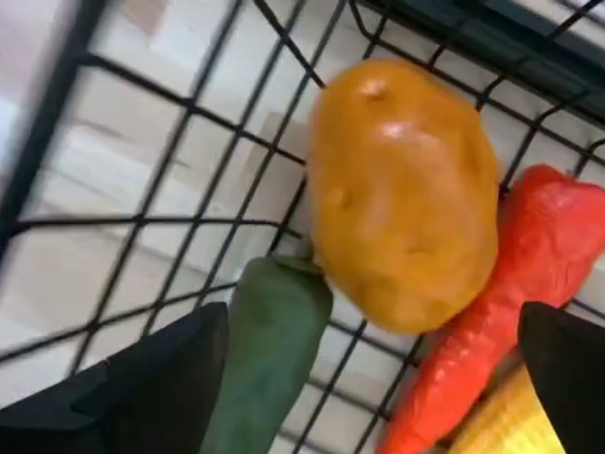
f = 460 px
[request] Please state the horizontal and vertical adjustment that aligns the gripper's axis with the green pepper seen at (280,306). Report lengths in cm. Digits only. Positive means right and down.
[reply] [-3.3, +2.2]
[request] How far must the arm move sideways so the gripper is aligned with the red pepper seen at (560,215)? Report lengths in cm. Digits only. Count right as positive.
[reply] +6.7
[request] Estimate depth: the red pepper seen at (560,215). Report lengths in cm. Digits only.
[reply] 16.1
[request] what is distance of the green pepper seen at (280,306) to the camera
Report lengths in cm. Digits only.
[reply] 16.7
